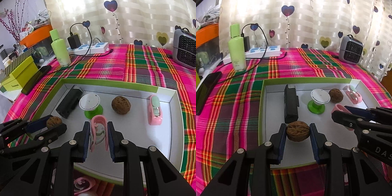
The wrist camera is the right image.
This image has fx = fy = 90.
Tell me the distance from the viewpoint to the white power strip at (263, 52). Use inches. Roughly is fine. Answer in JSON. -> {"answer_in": 12}
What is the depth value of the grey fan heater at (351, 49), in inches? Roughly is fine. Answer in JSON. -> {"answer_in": 12}
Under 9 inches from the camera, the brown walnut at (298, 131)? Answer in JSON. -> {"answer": true}
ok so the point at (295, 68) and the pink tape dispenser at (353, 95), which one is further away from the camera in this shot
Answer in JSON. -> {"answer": "point at (295, 68)"}
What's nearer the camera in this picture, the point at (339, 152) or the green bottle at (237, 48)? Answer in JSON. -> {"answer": "point at (339, 152)"}
